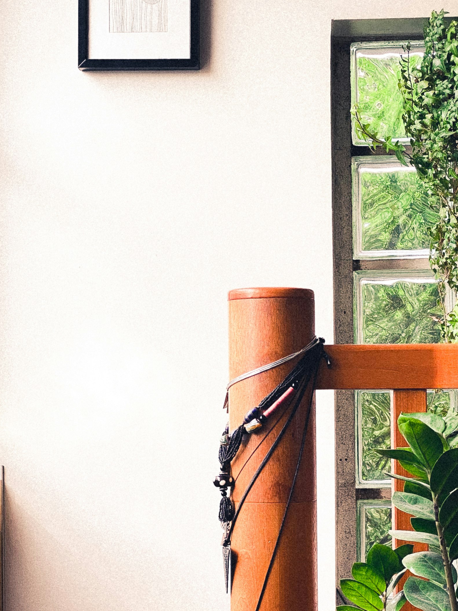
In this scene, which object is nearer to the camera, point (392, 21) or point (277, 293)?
point (277, 293)

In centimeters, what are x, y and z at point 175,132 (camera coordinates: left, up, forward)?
(12, 38, 185)

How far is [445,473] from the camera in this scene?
0.73m

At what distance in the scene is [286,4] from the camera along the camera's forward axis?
6.13 feet

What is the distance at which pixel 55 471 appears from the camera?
1792 millimetres

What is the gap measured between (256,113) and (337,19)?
27 cm

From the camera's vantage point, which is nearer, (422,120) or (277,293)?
(277,293)

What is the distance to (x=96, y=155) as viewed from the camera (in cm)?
185

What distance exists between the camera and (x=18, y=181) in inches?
73.3

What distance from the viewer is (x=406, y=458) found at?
0.76m

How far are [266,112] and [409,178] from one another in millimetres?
388

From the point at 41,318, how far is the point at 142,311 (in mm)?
229

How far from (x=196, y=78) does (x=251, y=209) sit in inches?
12.4

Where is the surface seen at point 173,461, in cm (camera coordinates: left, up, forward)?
(12, -35, 178)

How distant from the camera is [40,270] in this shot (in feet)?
6.03

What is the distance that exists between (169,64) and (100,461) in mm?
886

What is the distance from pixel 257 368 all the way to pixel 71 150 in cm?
102

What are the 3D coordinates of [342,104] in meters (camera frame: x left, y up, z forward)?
(-0.27, 0.47, 2.01)

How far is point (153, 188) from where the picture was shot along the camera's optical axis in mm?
1844

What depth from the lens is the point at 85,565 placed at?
69.4 inches

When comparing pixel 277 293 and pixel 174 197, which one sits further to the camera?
pixel 174 197
